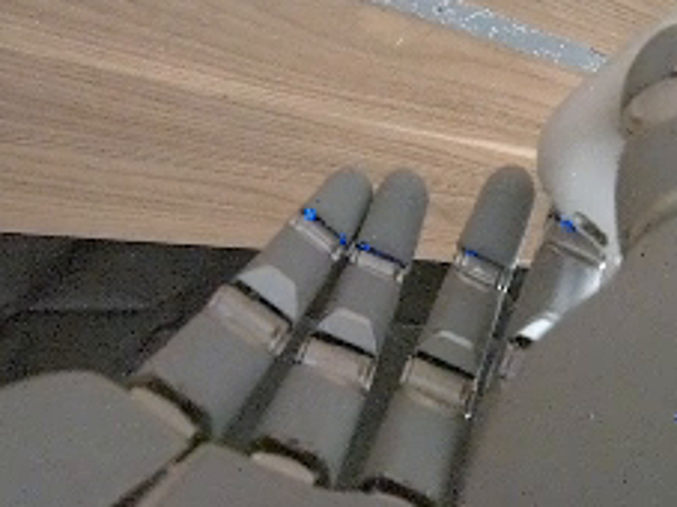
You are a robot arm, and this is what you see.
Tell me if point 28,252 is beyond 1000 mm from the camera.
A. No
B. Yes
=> A
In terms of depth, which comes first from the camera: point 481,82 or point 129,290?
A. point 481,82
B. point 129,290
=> A
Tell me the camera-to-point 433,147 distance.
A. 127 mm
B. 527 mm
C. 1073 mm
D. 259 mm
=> B
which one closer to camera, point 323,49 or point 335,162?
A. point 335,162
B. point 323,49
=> B
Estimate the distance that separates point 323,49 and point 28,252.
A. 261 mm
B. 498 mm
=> A
